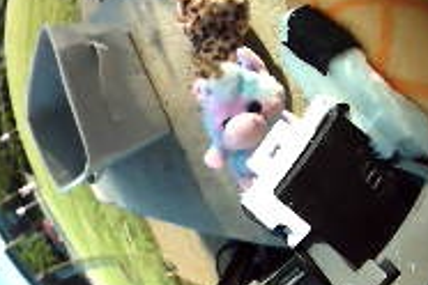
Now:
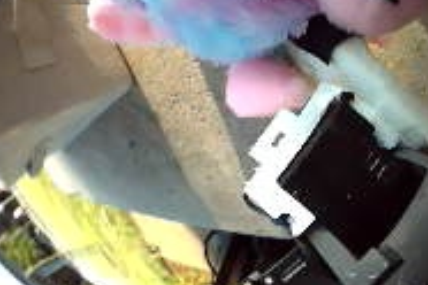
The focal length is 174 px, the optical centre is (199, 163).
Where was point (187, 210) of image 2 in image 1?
[202, 219]
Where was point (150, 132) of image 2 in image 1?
[180, 160]
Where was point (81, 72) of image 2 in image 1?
[141, 124]
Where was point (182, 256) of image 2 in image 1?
[197, 275]
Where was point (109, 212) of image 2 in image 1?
[131, 227]
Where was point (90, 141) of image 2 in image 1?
[134, 161]
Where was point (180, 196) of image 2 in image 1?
[197, 207]
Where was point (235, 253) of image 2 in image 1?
[237, 264]
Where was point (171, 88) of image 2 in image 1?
[194, 135]
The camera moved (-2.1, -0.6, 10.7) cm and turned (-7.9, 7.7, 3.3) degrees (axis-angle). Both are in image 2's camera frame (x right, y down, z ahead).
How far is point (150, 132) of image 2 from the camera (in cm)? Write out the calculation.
In image 1: (180, 160)
Lens distortion: small
With the camera's turn undone = (180, 160) rotated by (7.9, -7.7, -3.3) degrees = (155, 137)
Shift in x = 155 - 150 = 5 px, too small to triangulate
Depth ~ 22.0 cm
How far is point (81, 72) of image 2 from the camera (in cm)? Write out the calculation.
In image 1: (141, 124)
Lens distortion: too large to triangulate
Depth ~ 12.4 cm
